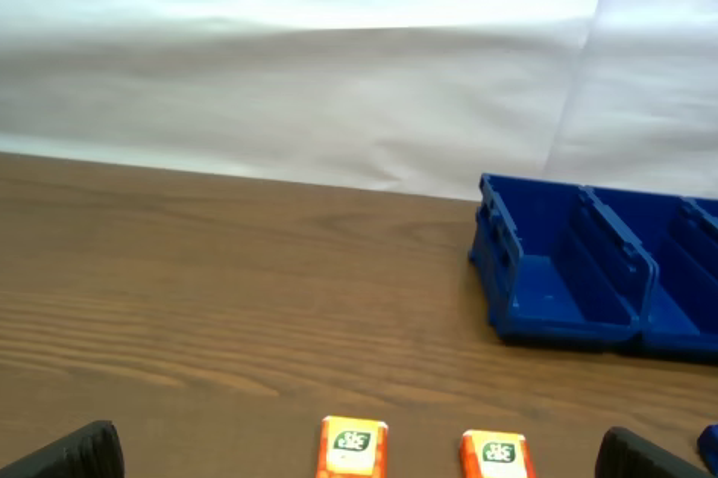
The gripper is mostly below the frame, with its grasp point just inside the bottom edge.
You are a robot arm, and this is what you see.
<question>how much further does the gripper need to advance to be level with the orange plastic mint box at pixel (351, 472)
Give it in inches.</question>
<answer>Counting only the direction the gripper points, the orange plastic mint box at pixel (351, 472) is ahead of the jaw tips by 4.6 inches.</answer>
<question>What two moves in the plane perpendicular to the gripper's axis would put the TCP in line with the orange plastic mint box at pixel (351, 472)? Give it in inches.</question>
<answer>In the end effector's frame, pointing the fingers straight at the orange plastic mint box at pixel (351, 472) calls for a shift of 0.3 inches left and 5.4 inches down.</answer>
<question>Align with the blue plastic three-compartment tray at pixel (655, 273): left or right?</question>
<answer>To reach the blue plastic three-compartment tray at pixel (655, 273), the hand has to go right.</answer>
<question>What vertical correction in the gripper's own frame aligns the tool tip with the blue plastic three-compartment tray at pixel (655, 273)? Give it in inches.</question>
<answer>The up/down offset of the blue plastic three-compartment tray at pixel (655, 273) from the tool axis, in the end effector's frame, is 3.1 inches down.</answer>
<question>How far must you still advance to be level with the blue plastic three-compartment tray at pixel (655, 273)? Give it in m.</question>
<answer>The forward offset of the blue plastic three-compartment tray at pixel (655, 273) from the gripper's fingertips along the tool axis is 0.247 metres.</answer>
